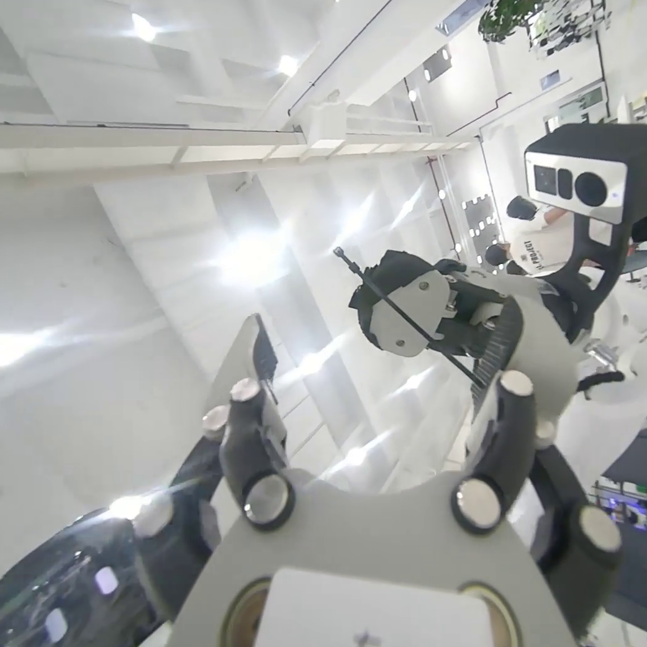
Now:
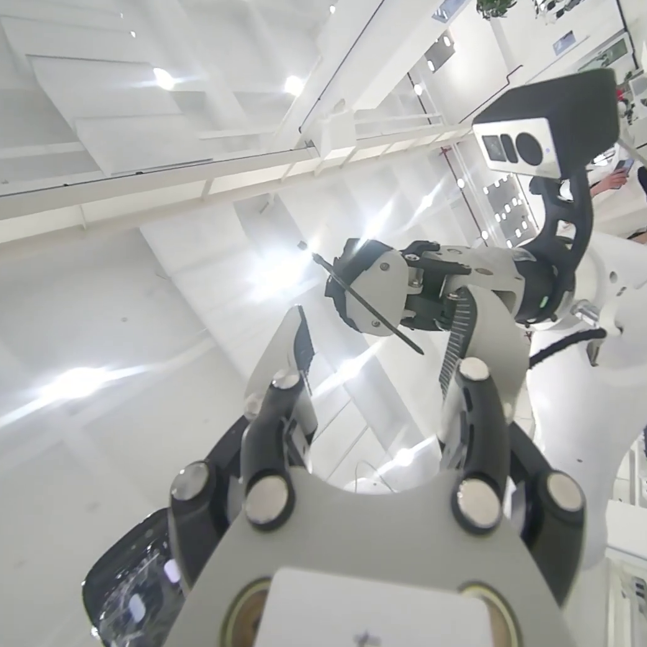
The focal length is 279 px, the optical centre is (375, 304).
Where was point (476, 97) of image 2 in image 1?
[466, 114]
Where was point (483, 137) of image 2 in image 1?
[535, 166]
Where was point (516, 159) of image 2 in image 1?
[570, 196]
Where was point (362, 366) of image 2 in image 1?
[325, 361]
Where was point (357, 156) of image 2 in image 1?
[345, 150]
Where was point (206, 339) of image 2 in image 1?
[158, 317]
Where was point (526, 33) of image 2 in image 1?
[518, 63]
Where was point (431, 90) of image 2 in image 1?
[424, 99]
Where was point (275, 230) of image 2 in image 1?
[249, 212]
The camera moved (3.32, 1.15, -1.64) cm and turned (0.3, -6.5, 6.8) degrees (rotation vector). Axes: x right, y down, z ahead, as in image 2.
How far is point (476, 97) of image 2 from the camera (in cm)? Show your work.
In image 1: (466, 114)
Lens distortion: small
With the camera's turn undone = (466, 114) rotated by (-0.3, 6.5, -6.8) degrees = (478, 97)
Shift in x = 478 − 476 = 2 px, too small to triangulate
Depth by eye ≈ 607.9 cm
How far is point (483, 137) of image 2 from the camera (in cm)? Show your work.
In image 1: (535, 166)
Lens distortion: small
With the camera's turn undone = (535, 166) rotated by (-0.3, 6.5, -6.8) degrees = (560, 137)
Shift in x = 560 − 483 = 77 px
Pixels from centre = 560 − 375 = 185 px
Depth = (focal length × move right − pixels from centre × move ahead) ÷ shift = (279 × 3.32 − 185 × (-1.64)) ÷ 77 = (926.28 − (-303.4)) ÷ 77 = 1229.68 ÷ 77 = 16.0 cm
